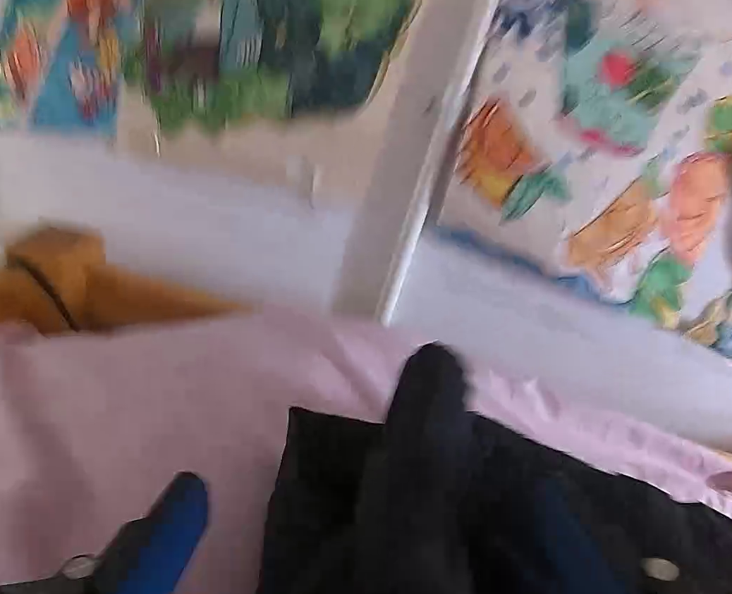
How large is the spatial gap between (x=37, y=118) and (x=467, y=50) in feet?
1.17

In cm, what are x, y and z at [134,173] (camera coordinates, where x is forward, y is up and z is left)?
(31.3, 10.7, 18.8)

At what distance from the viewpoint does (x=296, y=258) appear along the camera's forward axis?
34.9cm

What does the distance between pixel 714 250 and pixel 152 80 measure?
1.621ft

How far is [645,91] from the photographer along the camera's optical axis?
248mm

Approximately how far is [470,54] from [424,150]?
0.256ft

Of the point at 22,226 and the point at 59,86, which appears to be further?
the point at 22,226

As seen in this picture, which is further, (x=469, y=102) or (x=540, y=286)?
(x=540, y=286)

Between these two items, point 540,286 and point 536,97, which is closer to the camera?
point 536,97

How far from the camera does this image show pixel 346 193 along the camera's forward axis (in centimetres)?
31.7

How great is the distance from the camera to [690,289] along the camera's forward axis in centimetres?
33.2

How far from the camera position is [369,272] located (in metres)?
0.35

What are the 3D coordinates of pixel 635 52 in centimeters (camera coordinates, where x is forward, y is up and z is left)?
(23.3, 18.6, -19.1)

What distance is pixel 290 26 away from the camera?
0.25 metres

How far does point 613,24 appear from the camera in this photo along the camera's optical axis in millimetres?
225

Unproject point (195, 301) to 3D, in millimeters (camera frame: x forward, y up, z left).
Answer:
(377, -2, 155)

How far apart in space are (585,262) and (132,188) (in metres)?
0.38

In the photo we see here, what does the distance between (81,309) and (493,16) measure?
0.45 metres

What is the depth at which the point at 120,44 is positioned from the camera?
0.25 meters

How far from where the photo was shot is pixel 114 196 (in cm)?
32.4

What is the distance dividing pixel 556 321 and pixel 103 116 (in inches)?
16.67
